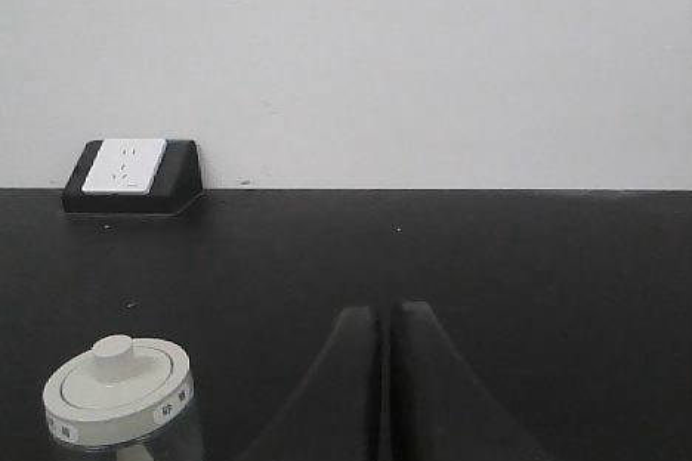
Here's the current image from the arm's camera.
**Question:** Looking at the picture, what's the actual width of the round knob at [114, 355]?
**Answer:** 2.3 cm

